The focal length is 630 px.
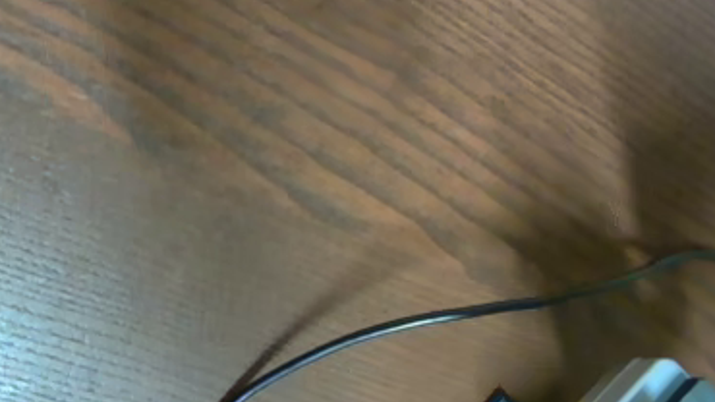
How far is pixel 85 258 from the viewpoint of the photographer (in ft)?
0.755

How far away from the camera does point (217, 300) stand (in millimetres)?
253

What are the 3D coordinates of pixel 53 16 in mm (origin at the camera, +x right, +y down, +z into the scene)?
(-110, -67, 218)

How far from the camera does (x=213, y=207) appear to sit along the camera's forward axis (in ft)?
0.815

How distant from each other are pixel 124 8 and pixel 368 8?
99 mm

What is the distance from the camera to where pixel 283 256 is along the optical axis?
0.262 m

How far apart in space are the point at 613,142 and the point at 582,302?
0.082 metres

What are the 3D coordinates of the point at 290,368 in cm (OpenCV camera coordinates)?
(-2.9, 7.2, 26.8)

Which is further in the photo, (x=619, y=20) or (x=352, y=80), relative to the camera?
(x=619, y=20)

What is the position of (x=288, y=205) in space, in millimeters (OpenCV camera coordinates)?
(-29, 2, 261)

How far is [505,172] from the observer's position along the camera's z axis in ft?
0.992

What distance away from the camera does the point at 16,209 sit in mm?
219

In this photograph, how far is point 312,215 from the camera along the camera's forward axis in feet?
0.871

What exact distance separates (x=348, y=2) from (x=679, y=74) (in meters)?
0.184

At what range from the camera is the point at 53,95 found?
0.724 feet

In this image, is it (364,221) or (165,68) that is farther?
(364,221)

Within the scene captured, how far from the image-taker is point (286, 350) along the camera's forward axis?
0.267 metres

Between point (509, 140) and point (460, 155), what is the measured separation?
0.026 m

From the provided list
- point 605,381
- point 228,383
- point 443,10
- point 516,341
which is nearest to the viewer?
point 605,381

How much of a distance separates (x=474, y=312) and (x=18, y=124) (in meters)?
0.213

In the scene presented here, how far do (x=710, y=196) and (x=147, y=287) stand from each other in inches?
11.68

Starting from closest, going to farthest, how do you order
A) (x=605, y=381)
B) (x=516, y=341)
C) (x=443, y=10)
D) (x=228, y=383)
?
(x=605, y=381)
(x=228, y=383)
(x=443, y=10)
(x=516, y=341)

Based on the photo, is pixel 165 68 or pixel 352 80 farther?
pixel 352 80
